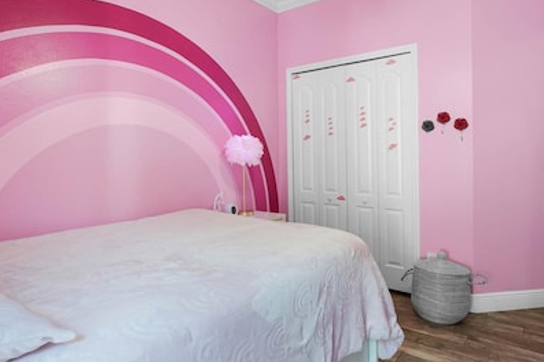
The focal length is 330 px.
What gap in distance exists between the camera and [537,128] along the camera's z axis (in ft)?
8.07

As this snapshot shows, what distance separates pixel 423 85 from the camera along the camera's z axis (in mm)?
2601

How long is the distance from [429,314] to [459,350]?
0.33 metres

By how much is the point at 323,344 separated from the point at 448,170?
1.89 m

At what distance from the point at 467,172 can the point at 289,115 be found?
176 centimetres

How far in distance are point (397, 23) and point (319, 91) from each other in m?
0.92

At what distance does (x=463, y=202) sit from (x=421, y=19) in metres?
1.52

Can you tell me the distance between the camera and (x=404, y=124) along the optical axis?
2738 millimetres

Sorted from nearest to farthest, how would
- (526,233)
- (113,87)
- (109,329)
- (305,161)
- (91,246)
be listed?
(109,329) < (91,246) < (113,87) < (526,233) < (305,161)

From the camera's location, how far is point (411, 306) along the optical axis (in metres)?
2.66

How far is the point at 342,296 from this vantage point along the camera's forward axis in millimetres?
1399

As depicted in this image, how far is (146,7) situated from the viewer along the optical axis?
226cm

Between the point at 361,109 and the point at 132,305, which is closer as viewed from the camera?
the point at 132,305

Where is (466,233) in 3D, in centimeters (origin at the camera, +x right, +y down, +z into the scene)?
(149, 39, 251)

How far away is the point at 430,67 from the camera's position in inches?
101

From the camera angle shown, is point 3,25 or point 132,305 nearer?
point 132,305

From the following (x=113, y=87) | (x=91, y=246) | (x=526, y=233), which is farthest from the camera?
(x=526, y=233)

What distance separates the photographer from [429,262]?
2.48m

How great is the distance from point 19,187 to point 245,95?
1.92 meters

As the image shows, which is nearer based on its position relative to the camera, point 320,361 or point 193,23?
point 320,361

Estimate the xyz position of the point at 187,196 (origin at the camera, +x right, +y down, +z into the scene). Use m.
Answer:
(-0.67, 0.11, 2.64)

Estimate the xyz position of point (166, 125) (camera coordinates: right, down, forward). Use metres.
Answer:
(-0.78, -0.43, 2.44)

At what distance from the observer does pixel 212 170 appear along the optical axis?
2.82 meters
